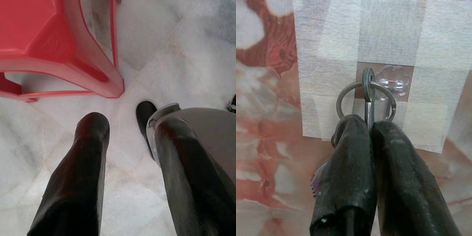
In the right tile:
(1) distance from camera to the spot at pixel [329, 17], in centimeters? Round it.
Solution: 10
(2) Is the spot at pixel [455, 77] nearer to the camera than the spot at pixel [400, 146], or the other way round?
Solution: spot at pixel [400, 146]
(3) Let me know the depth of the spot at pixel [362, 39]. (in centimeters) Round it.
Solution: 11
(4) Could you check if the spot at pixel [304, 100] is closer to the camera than 8 centimeters?
Solution: no
(5) Checking: how far is the spot at pixel [455, 77] from the spot at pixel [246, 158], in centimeters? Round it.
Solution: 16
(6) how far between the spot at pixel [456, 21] and the spot at pixel [400, 146]
(in centimeters) Round it.
Solution: 8
(7) If I'm looking through this camera, how far away is the spot at pixel [246, 158], in centimeters? Round it.
Solution: 15
